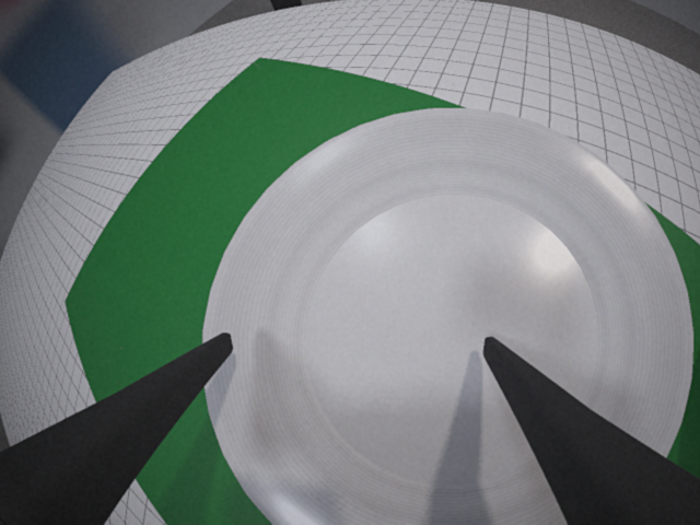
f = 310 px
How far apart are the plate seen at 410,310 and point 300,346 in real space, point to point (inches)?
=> 1.8
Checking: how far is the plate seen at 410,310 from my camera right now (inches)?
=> 4.5
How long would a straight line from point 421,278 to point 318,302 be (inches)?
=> 1.7
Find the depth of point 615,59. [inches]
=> 5.6
